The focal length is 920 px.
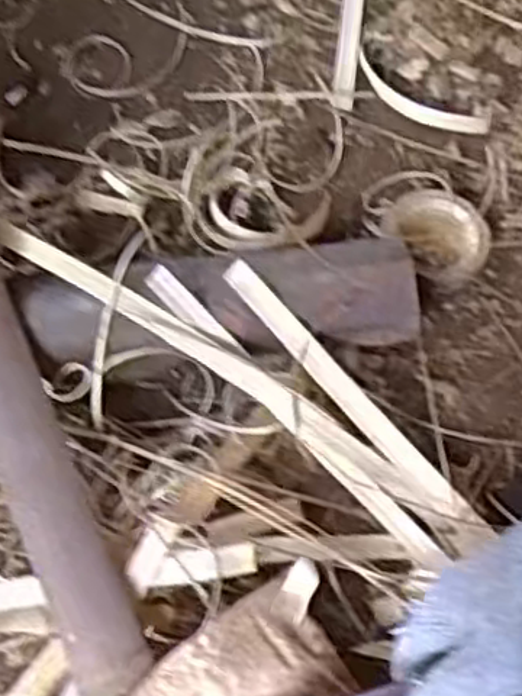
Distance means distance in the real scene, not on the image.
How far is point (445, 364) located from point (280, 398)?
0.126 metres

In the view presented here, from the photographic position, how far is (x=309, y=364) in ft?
1.774

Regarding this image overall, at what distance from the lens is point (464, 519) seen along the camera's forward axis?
519mm

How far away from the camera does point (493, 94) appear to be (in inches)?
27.42

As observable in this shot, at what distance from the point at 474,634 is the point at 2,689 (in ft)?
0.870

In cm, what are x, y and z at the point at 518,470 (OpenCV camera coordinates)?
(15.6, 7.4, 54.8)

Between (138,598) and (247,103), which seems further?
(247,103)

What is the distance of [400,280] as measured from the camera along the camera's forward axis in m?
0.534

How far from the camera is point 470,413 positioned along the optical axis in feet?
1.870

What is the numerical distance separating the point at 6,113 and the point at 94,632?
401mm

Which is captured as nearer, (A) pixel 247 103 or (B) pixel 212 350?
(B) pixel 212 350

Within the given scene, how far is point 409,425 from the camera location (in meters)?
0.561

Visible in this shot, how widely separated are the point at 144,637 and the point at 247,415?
143 millimetres

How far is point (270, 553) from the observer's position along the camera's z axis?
1.694 feet

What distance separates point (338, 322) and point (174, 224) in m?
0.169

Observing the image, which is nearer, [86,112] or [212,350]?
[212,350]

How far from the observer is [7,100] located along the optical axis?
2.340ft

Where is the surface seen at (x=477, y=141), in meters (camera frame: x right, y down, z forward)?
(0.162, -0.154, 0.683)

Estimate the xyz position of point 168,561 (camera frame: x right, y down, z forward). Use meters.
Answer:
(-0.049, 0.117, 0.508)

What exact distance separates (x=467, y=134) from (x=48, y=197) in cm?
30.9

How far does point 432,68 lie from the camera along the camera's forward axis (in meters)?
0.707
